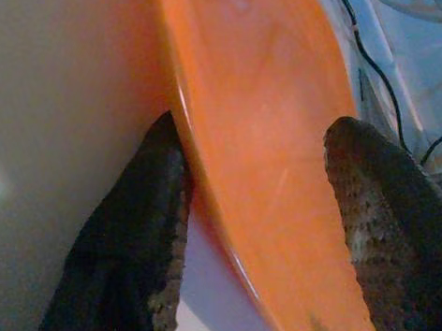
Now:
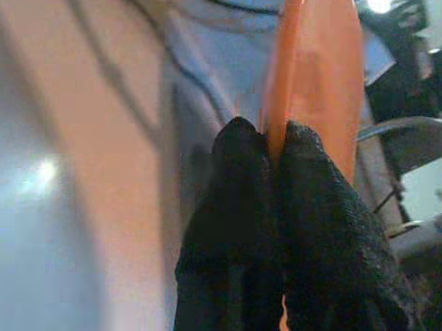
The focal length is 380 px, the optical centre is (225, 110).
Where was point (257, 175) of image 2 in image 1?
on the gripper
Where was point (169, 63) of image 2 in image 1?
[356, 48]
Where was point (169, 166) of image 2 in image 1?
hidden
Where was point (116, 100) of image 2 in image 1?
hidden
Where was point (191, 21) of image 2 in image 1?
[386, 6]
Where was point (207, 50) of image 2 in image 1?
[397, 38]
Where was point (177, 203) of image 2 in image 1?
hidden
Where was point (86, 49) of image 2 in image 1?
hidden
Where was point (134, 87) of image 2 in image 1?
hidden
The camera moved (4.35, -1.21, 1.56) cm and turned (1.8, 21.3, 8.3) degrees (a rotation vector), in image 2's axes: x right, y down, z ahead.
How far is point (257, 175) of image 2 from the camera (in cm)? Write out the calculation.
In image 1: it moves with the camera, so can't triangulate
Depth by eye ~ 7.0 cm
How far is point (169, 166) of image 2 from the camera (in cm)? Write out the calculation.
In image 1: hidden, so can't triangulate
Depth by eye ~ 35.3 cm
